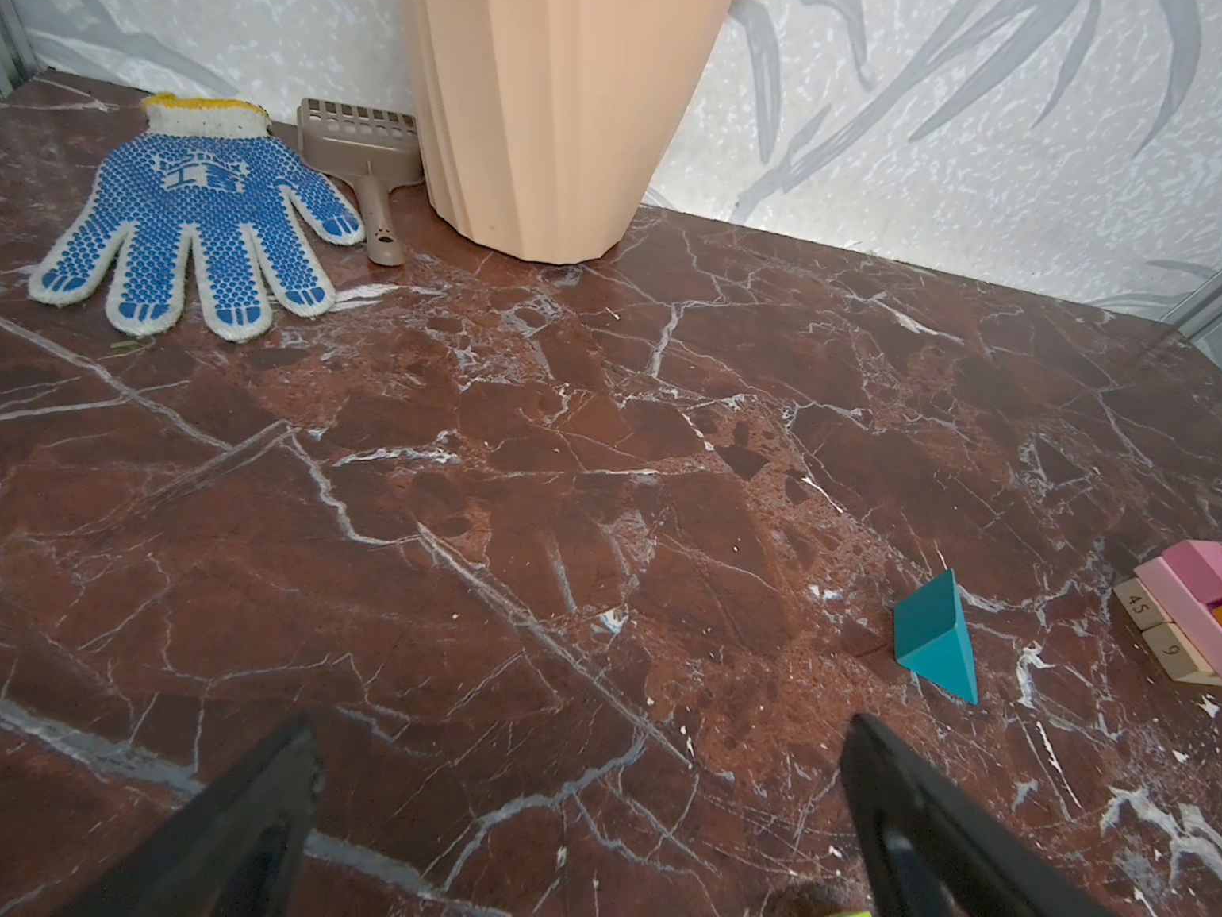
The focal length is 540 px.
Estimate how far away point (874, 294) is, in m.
0.481
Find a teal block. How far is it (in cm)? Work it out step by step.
Location: (935, 636)
Endpoints: (895, 649), (968, 635)
Apparent size = √((968 − 895)² + (649 − 635)²) = 74 px
Physical size ≈ 3.2 cm
Depth = focal length × physical size ÷ apparent size = 540 × 3.2 ÷ 74 = 23.4 cm
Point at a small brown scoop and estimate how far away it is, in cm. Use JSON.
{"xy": [366, 153], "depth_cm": 37.2}
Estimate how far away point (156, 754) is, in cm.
16.4
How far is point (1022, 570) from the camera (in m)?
0.311
